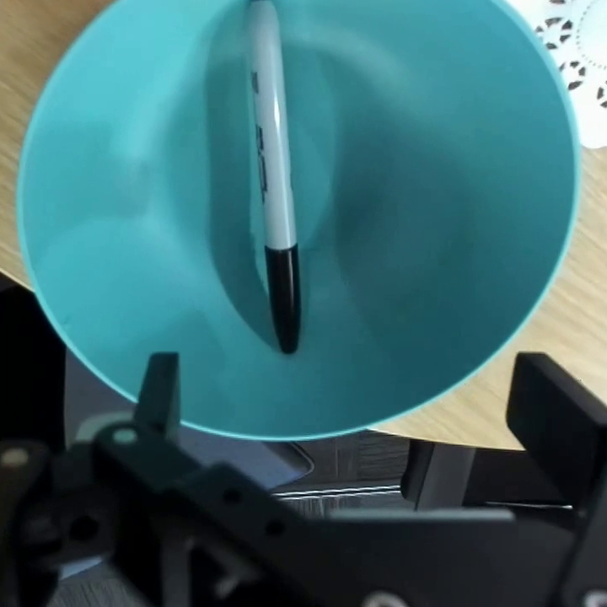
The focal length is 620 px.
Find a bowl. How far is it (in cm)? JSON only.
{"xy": [433, 133], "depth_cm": 20.2}
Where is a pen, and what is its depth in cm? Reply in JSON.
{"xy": [265, 40], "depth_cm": 19.1}
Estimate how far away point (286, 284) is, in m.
0.222
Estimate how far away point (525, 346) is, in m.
0.284
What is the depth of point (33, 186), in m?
0.170
